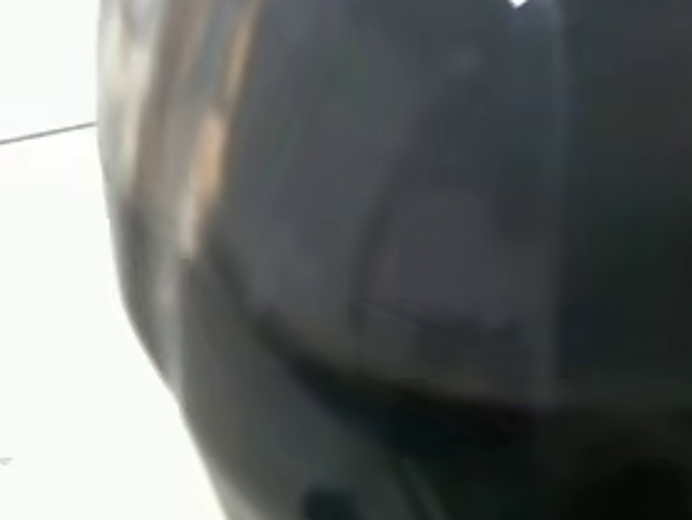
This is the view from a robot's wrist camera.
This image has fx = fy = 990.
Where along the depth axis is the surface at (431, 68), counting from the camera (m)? 0.132 meters or so.
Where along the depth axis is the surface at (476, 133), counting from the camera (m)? 0.124 meters or so.
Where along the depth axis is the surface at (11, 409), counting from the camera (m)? 0.183 meters or so.
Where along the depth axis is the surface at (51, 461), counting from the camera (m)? 0.171 meters or so.
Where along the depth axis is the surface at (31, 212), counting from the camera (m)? 0.229 meters or so.
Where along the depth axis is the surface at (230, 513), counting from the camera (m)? 0.177 meters or so.
